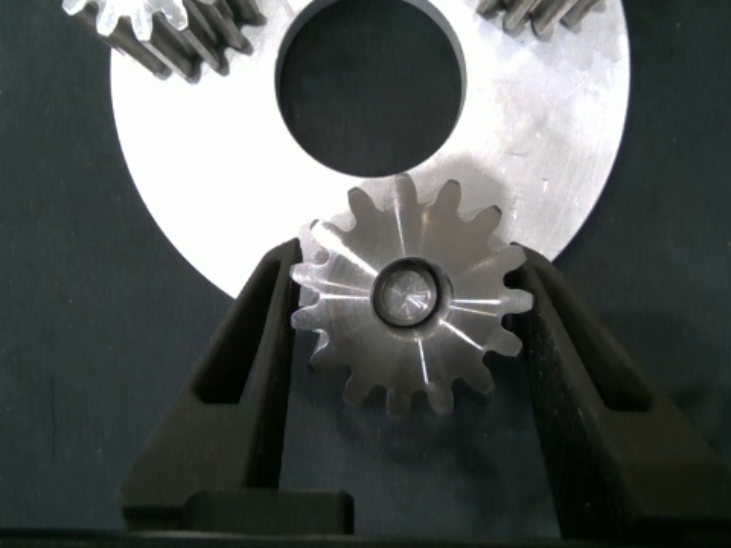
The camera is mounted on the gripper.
nearer the camera, the round silver plate located at [542, 137] or the larger gear located at [407, 297] = the larger gear
the spot at pixel [494, 273] vs the spot at pixel [437, 87] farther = the spot at pixel [437, 87]
